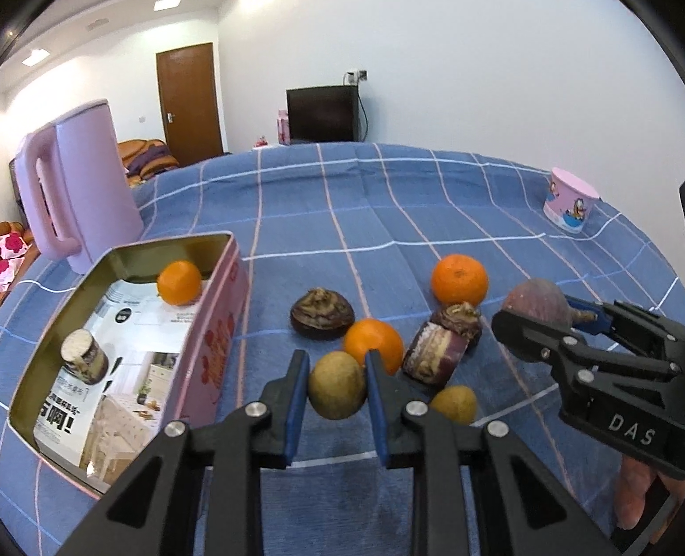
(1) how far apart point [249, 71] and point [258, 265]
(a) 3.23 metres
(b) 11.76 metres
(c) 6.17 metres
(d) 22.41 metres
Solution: a
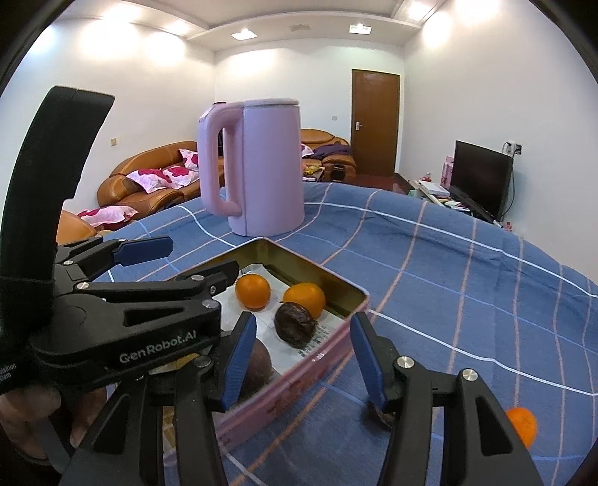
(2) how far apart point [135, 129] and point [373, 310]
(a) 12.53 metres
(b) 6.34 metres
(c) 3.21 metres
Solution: c
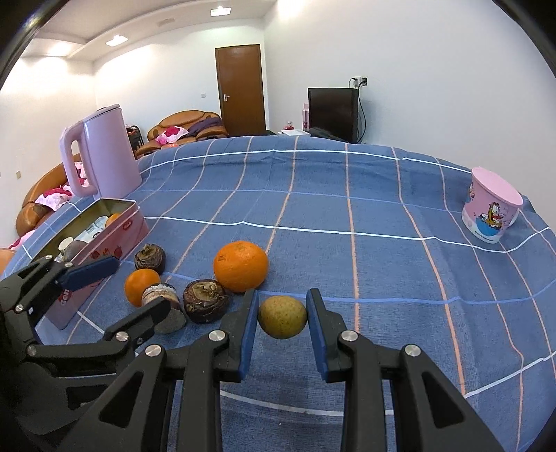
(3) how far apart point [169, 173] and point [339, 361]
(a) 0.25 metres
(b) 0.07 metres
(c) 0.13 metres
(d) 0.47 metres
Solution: d
